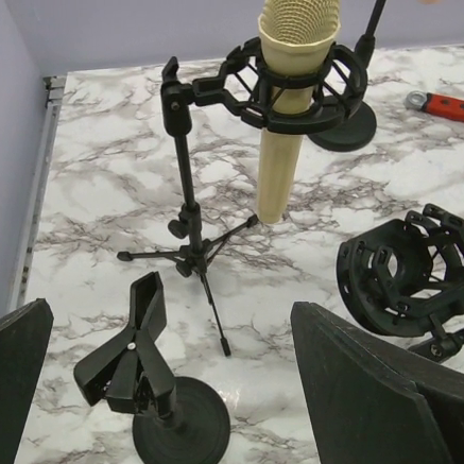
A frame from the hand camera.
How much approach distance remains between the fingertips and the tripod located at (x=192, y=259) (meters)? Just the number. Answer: 0.234
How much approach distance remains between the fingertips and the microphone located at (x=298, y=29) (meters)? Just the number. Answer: 0.176
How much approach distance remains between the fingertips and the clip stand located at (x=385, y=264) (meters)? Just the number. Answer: 0.101
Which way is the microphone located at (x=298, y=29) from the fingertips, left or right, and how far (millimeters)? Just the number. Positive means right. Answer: 69
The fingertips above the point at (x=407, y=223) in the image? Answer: no
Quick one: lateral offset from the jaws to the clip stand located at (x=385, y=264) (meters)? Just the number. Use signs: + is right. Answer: 0.141
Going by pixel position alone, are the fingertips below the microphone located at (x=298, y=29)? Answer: yes
